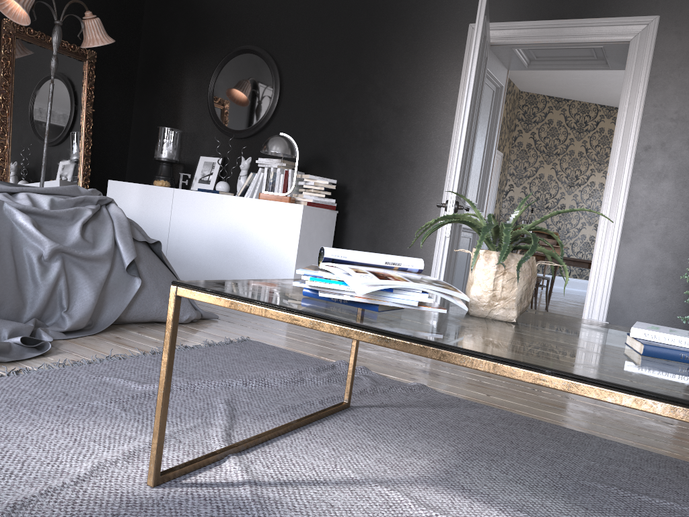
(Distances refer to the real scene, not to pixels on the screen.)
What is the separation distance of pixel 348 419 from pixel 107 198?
7.40 ft

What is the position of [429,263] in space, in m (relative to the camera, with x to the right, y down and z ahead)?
(0.72, -0.06, 5.05)

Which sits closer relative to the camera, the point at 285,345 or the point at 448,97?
the point at 285,345

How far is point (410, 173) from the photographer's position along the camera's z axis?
5136mm

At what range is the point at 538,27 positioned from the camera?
4.58 m

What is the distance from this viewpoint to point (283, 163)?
539cm

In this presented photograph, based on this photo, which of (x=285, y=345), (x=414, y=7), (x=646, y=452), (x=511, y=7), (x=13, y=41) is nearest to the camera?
(x=646, y=452)

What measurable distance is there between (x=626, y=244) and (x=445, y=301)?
2863 mm

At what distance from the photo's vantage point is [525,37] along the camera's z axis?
15.3ft

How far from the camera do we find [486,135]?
5322mm

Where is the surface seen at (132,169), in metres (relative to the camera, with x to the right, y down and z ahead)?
(-2.43, -1.15, 6.82)

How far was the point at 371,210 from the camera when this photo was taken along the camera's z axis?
5.32 m

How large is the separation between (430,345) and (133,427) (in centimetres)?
123

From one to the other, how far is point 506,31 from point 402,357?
2.78m

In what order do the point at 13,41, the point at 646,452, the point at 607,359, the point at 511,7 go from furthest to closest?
the point at 13,41, the point at 511,7, the point at 646,452, the point at 607,359

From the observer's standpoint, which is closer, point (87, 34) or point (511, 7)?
point (511, 7)

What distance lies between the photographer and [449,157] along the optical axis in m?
4.93

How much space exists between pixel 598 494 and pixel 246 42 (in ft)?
17.6

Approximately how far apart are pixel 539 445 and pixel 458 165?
6.63 ft

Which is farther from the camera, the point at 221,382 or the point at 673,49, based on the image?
the point at 673,49

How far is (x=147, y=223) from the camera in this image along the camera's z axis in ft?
18.9

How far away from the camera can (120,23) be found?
6.50m

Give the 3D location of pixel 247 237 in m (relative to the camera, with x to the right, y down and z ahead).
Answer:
(-0.84, -0.28, 5.17)
